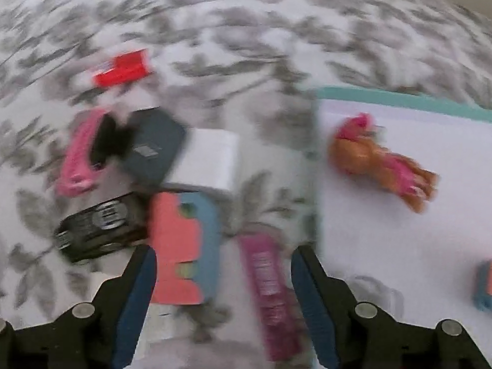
(1) 1.7 cm wide hole, the white block at column 211, row 160 pass or not
Return JSON.
Solution: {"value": false}
(2) Which is closer to the camera if you compare the red tube and the dark grey square block at column 156, row 148? Return JSON.
Solution: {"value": "dark grey square block"}
(3) how far is the black box at column 103, row 228 from the magenta bar at column 271, row 300 in real life
(Unit: cm) Return JSON.
Solution: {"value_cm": 11}
